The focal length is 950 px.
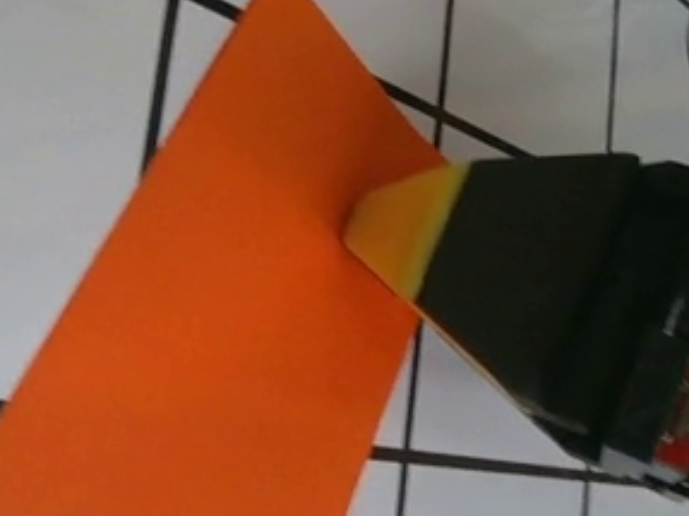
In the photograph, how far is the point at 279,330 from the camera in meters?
0.23

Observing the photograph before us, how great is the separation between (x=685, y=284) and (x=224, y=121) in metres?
0.11

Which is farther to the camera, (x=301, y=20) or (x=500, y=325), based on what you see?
(x=301, y=20)

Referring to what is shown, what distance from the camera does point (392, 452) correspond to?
10.42 inches

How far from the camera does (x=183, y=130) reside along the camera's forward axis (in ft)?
0.71

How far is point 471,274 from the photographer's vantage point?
8.51 inches

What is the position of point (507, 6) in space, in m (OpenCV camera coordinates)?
(0.053, -0.082, 0.316)

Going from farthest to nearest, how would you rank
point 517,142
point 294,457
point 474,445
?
point 517,142
point 474,445
point 294,457

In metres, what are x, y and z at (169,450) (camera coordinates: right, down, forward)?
(-0.039, 0.043, 0.209)

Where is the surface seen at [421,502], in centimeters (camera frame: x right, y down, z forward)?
(2.1, 6.9, 27.3)

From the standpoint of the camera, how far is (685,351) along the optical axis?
0.18m

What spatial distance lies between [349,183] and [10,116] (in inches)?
3.89

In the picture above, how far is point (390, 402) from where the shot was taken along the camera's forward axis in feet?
0.87

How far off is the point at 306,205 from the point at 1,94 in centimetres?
8.6

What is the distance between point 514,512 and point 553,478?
24mm

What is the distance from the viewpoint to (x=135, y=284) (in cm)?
20.4

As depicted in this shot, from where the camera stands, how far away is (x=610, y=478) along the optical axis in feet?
1.15

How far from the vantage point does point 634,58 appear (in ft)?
1.24

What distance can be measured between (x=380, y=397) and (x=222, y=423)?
56 millimetres

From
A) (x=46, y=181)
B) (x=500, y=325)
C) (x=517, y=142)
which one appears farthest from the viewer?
(x=517, y=142)

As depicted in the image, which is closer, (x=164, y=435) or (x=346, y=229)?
(x=164, y=435)

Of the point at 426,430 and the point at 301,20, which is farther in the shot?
the point at 426,430

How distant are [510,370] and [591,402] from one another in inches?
0.69
